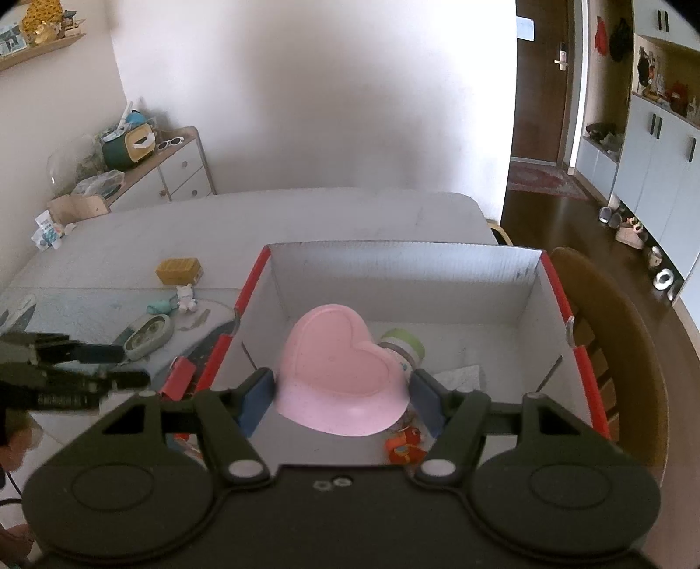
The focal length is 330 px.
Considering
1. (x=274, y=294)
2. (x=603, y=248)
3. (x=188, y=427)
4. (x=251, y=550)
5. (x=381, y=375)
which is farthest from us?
(x=603, y=248)

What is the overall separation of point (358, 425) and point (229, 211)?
0.581m

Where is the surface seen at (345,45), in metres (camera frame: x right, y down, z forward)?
(0.009, -0.872, 0.869)

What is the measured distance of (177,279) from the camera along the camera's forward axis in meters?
0.448

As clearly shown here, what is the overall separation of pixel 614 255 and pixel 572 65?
1658 millimetres

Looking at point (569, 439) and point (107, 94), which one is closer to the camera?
point (569, 439)

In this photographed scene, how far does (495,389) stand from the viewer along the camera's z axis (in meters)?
0.282

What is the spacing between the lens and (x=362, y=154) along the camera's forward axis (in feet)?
3.840

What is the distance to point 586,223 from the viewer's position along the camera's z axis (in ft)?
5.693

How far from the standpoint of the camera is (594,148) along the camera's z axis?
1.790 meters

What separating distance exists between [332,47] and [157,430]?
1214 millimetres

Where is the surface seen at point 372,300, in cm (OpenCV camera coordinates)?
(3.1, 0.1, 34.1)

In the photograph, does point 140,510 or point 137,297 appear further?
point 137,297

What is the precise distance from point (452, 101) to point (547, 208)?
1.393 meters

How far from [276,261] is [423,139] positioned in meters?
1.019

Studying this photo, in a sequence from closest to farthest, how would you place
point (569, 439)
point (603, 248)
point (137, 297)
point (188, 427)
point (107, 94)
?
point (569, 439)
point (188, 427)
point (137, 297)
point (107, 94)
point (603, 248)

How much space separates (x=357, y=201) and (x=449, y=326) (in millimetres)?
316

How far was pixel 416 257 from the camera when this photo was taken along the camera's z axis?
0.297m

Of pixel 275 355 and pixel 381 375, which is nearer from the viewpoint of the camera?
pixel 381 375

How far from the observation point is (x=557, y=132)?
6.956ft

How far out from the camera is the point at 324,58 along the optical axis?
913mm

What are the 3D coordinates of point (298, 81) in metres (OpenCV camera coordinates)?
(-0.162, -0.790, 0.985)

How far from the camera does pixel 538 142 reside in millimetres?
2233
